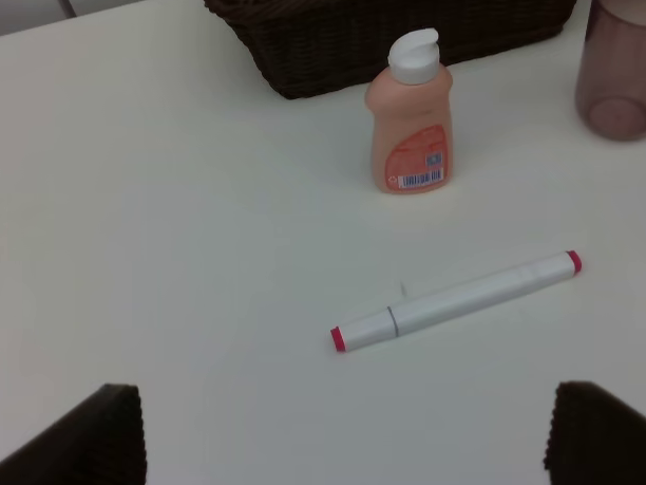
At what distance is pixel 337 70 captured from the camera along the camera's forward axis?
489 mm

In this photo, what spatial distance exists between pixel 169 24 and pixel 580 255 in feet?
1.319

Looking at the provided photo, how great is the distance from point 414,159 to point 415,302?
0.096 metres

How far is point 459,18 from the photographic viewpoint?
47.7cm

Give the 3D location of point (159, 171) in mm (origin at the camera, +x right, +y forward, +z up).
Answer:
(-122, 481, 53)

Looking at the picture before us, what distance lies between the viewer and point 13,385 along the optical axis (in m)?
0.392

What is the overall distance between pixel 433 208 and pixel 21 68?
0.384 meters

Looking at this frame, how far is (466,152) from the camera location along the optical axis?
46.2 cm

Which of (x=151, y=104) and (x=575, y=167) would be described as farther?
(x=151, y=104)

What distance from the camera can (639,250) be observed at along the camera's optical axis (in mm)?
402

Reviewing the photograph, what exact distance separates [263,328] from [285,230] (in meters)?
0.074

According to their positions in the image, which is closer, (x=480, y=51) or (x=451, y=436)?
(x=451, y=436)

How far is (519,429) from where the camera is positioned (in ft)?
1.136

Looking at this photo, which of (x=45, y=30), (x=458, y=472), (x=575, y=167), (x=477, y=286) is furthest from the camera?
(x=45, y=30)

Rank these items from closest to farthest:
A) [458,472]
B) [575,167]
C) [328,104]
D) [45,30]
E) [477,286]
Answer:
[458,472] → [477,286] → [575,167] → [328,104] → [45,30]

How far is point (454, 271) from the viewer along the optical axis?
407 millimetres

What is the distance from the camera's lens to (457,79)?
19.90 inches

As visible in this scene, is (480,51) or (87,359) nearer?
(87,359)

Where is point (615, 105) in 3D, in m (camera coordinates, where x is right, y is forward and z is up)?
(0.192, 0.426, 0.090)

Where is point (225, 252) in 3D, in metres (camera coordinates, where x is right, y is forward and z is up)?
(-0.066, 0.433, -0.006)

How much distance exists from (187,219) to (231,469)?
179 millimetres

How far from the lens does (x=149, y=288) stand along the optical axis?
0.423m

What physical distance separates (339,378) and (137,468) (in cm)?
27.4
